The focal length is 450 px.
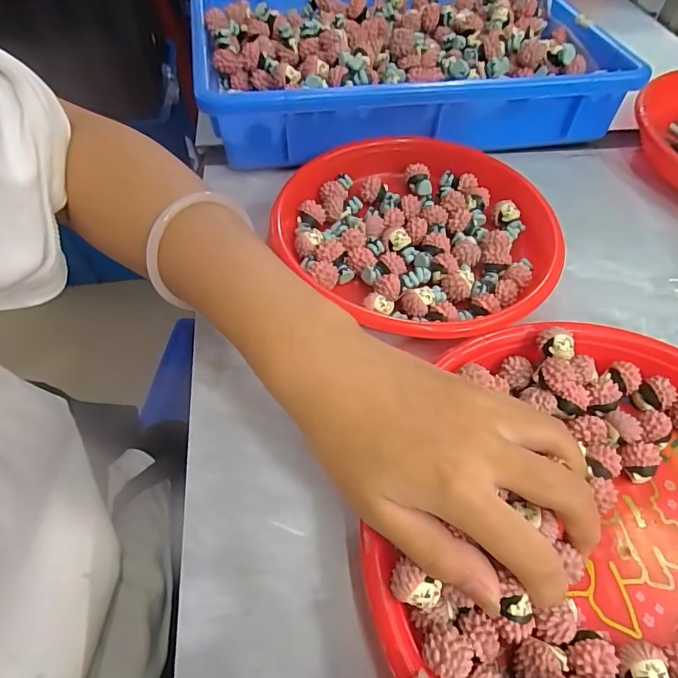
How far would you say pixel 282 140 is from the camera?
1.227 ft

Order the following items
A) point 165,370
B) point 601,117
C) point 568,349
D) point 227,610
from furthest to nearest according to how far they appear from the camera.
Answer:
point 165,370 > point 601,117 > point 568,349 > point 227,610

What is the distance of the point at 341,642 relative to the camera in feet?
0.621

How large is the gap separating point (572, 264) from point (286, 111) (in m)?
0.238

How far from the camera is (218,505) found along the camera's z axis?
229 millimetres

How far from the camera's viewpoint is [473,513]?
15.6cm

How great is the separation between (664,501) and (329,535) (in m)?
0.178

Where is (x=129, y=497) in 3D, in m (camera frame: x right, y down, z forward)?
(-0.158, 0.123, 0.350)

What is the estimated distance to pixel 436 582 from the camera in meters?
0.170

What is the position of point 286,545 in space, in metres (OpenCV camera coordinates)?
(-0.024, 0.102, 0.215)

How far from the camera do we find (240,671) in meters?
0.184

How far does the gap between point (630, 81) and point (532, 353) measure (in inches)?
10.88

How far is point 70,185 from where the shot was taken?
27.2 centimetres

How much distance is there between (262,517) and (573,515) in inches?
5.68

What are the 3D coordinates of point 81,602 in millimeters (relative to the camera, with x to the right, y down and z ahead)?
(-150, 157, 266)

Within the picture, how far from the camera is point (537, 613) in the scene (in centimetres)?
18.0

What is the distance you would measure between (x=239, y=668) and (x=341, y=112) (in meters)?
0.357

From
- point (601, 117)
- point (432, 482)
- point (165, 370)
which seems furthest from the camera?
point (165, 370)

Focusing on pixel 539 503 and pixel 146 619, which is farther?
pixel 146 619

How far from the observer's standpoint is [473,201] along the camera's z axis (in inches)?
13.76

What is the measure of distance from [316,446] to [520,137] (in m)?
0.368

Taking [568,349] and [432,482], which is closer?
[432,482]

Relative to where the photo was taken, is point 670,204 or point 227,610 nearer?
point 227,610
